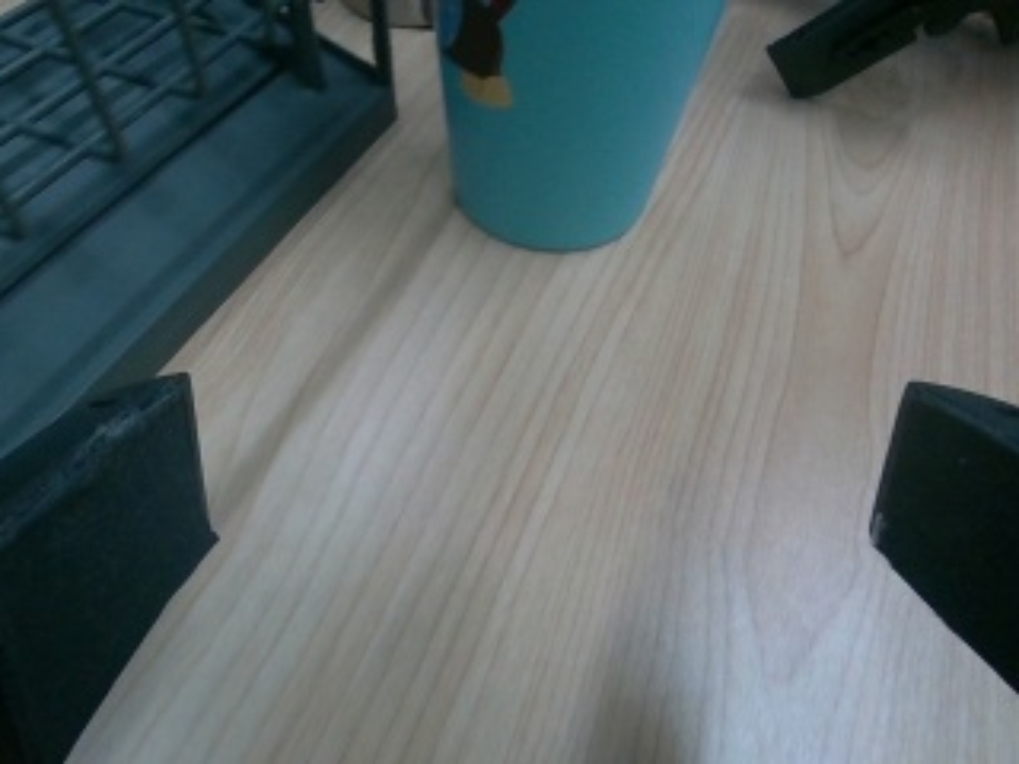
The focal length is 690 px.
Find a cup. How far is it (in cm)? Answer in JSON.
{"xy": [571, 109], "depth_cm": 16.0}
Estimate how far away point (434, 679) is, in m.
0.129
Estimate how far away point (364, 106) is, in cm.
21.8
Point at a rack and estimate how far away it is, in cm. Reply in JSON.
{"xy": [39, 240], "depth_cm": 16.0}
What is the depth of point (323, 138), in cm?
20.6
